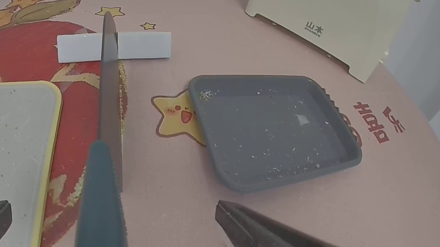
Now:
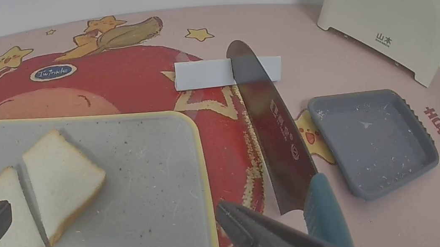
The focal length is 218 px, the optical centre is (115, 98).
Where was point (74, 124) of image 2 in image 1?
out of view
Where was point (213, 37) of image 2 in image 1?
[123, 15]
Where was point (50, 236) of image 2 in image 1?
out of view
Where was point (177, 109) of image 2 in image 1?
[52, 80]
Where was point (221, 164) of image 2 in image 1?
[73, 134]
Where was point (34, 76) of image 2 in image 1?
out of view
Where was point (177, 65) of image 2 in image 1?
[61, 37]
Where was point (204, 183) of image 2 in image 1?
[47, 150]
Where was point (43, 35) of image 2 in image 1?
out of view
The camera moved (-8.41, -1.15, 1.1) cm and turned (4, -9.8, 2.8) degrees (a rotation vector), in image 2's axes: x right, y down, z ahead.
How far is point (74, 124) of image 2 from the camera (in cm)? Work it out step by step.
In image 1: out of view, so can't triangulate
Depth by eye ~ 20.9 cm
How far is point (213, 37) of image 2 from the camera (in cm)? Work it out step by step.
In image 1: (123, 15)
Lens distortion: too large to triangulate
Depth by eye ~ 29.3 cm
